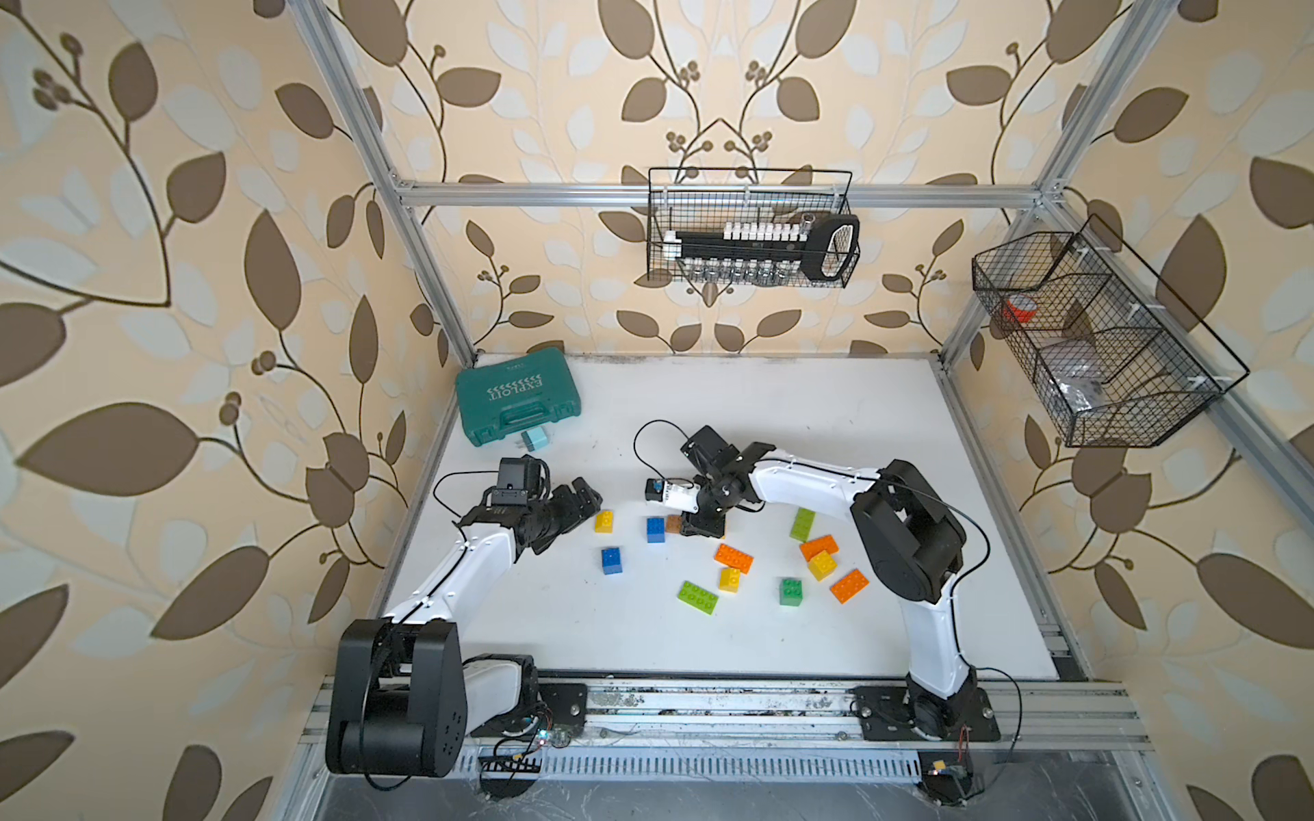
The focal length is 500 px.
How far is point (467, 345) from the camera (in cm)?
123.3
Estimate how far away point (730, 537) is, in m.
0.94
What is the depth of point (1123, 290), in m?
0.74
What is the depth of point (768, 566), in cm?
90.7
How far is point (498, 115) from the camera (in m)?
0.85
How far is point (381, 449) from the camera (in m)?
0.93
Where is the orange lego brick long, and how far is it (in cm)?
(727, 554), 90.3 cm
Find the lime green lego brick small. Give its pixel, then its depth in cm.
(800, 529), 93.6 cm
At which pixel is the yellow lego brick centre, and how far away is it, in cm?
(728, 581), 86.2 cm
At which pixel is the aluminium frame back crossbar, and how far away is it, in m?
(410, 193), 0.927 m
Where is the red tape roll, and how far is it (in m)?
(1019, 307), 0.893 m
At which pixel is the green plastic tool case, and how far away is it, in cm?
(504, 399), 108.5 cm
